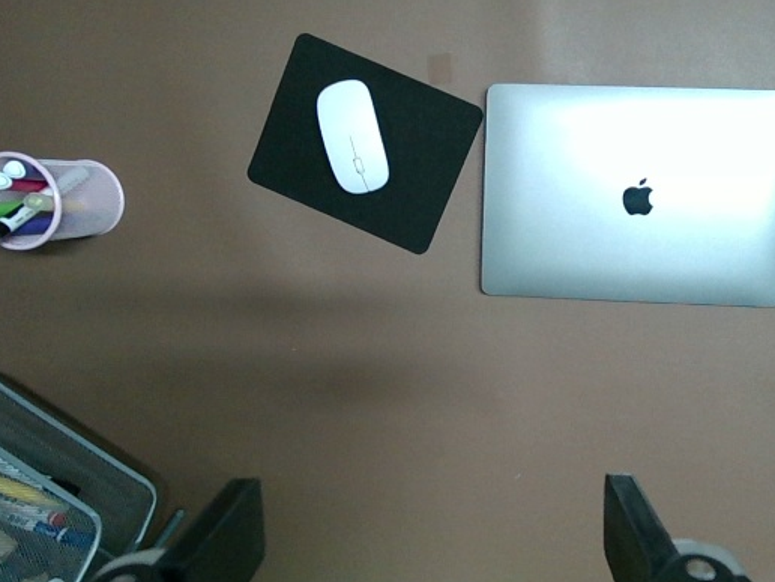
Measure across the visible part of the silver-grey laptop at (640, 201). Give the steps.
Real span ≈ 20.8 cm
Endpoints: (638, 299), (644, 87)
Span in pixels = √((644 − 638)² + (299 − 87)²) = 212 px
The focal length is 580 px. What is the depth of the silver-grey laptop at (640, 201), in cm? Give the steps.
Depth = focal length × real span / span in pixels = 580 × 20.8 / 212 = 56.9 cm
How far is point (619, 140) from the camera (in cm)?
56.9
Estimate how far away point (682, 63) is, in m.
0.559
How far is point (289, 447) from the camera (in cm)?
64.4
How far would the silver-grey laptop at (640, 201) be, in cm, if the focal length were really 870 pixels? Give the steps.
Depth = focal length × real span / span in pixels = 870 × 20.8 / 212 = 85.4 cm
